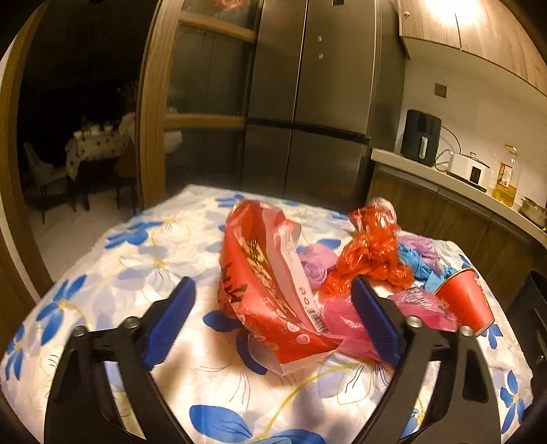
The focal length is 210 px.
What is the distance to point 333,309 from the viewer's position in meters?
0.158

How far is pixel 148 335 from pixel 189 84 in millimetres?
1192

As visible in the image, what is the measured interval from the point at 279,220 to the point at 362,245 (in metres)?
0.112

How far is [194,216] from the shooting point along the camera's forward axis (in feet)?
1.169

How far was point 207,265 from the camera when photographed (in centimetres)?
24.4

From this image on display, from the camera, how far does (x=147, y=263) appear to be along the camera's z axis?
22.3 cm

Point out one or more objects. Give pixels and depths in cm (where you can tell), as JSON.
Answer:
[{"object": "crumpled red plastic bag", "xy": [372, 252], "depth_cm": 24.6}, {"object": "pink wrapper", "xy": [420, 307], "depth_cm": 11.7}, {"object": "toppled red paper cup", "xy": [465, 301]}, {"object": "big red snack bag", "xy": [260, 290], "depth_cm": 11.8}, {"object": "flowered tablecloth", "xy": [144, 260], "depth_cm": 22.5}]

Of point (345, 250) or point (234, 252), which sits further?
point (345, 250)

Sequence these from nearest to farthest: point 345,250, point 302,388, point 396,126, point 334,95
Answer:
point 302,388, point 345,250, point 334,95, point 396,126

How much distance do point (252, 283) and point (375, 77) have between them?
35.61 inches

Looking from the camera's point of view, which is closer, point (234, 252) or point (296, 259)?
point (234, 252)

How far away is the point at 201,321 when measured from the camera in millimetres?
169

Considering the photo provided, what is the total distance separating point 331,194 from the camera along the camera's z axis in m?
0.903

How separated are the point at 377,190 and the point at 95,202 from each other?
2.584 m

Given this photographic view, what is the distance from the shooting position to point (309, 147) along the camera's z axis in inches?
35.71

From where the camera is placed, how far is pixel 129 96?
5.403 feet

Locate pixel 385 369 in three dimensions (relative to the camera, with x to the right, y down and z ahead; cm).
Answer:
(10.6, 13.6, 14.1)

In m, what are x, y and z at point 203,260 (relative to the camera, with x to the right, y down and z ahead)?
(-0.085, 0.046, 0.250)
